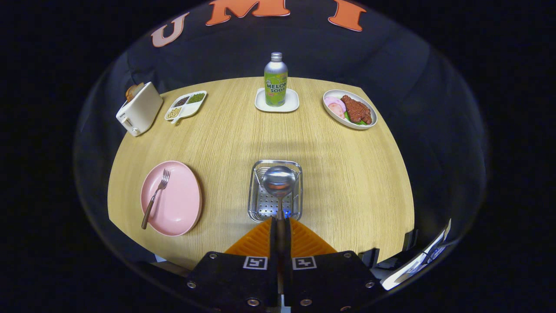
Question: Is the distance from the camera to the spoon at [278, 181] smaller than the distance from the camera to the pink plate at [178, 208]?
Answer: Yes

Question: I want to know how far the surface at [200, 202] is from the camera. (Unit: centimetres) No need to be exact. Just the number.
Answer: 25

Question: Which of the surface at [327, 160] or the surface at [379, 123] is the shorter distance from the camera?
Answer: surface at [327, 160]

